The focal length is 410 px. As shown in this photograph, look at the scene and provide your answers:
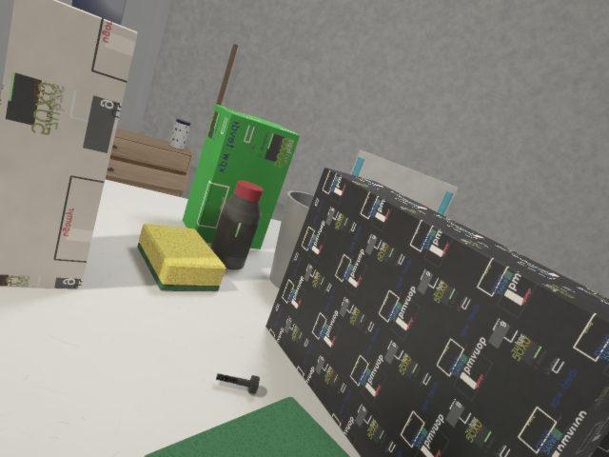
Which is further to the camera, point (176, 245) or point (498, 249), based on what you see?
point (176, 245)

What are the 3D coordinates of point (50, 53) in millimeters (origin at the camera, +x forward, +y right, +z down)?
(259, -161, -111)

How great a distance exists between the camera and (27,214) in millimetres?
289

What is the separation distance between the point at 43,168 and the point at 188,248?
15.4cm

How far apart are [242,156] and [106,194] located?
0.672ft

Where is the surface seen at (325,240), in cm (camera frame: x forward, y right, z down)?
(32.2, 1.7, 0.9)

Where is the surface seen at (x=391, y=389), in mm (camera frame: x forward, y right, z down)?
(253, 54, 100)

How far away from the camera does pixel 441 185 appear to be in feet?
5.334

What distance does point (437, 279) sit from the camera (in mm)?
237

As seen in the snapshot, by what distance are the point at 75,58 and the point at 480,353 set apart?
0.994ft

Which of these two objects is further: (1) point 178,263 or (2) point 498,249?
(1) point 178,263

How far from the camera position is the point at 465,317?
0.220 m

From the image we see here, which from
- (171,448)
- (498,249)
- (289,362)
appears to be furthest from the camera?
(289,362)

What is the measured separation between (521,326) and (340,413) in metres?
0.145

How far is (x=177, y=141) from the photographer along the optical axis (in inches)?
86.62

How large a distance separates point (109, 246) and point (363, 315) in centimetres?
27.9

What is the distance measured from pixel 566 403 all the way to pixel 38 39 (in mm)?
348

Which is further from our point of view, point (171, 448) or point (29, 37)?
point (29, 37)

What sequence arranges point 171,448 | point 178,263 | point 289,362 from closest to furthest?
1. point 171,448
2. point 289,362
3. point 178,263

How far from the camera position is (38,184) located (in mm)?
285

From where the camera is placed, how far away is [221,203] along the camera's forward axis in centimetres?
50.2

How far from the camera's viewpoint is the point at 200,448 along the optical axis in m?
0.190

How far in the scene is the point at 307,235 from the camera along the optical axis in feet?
1.119
